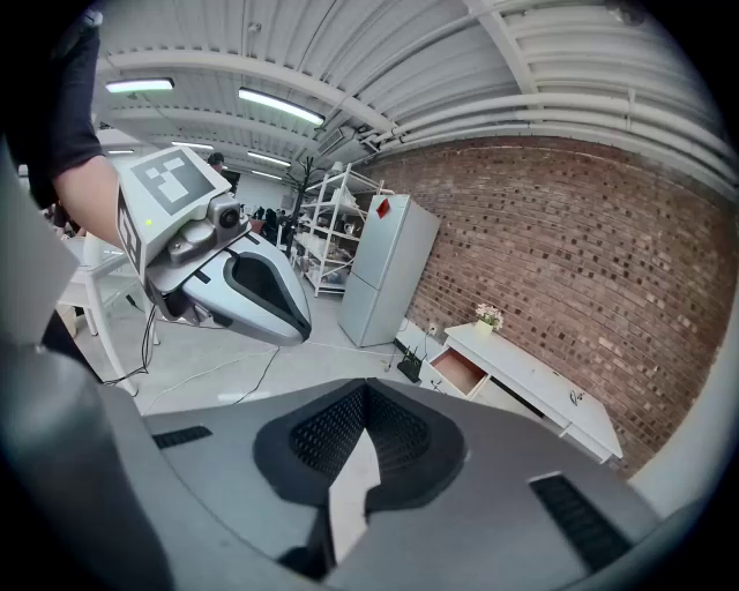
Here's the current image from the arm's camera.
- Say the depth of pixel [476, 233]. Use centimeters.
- That's 142.9cm.
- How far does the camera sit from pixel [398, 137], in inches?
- It's about 74.0in away.
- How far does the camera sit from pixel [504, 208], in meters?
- Roughly 1.208m from the viewpoint.
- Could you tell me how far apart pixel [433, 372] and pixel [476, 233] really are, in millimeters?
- Around 1308mm.
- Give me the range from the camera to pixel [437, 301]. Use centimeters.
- 175.0cm or so.
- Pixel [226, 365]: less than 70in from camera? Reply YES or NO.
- YES
